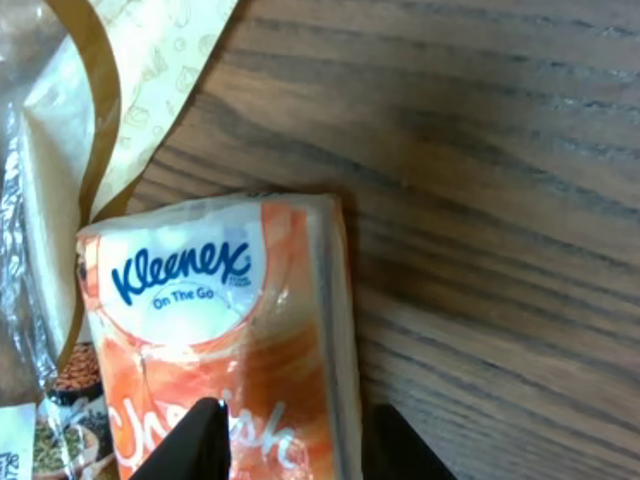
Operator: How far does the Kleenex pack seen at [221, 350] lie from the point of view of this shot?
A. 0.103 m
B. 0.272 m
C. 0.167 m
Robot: A. 0.103 m
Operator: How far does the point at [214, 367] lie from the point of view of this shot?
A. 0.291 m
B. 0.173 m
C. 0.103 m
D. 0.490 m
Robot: C. 0.103 m
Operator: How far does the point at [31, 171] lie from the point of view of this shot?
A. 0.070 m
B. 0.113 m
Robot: B. 0.113 m
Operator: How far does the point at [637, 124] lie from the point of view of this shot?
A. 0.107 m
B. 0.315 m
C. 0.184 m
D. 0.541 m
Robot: A. 0.107 m
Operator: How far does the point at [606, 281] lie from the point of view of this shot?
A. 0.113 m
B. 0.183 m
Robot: A. 0.113 m
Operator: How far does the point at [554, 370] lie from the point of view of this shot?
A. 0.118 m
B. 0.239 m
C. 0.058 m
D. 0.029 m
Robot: A. 0.118 m
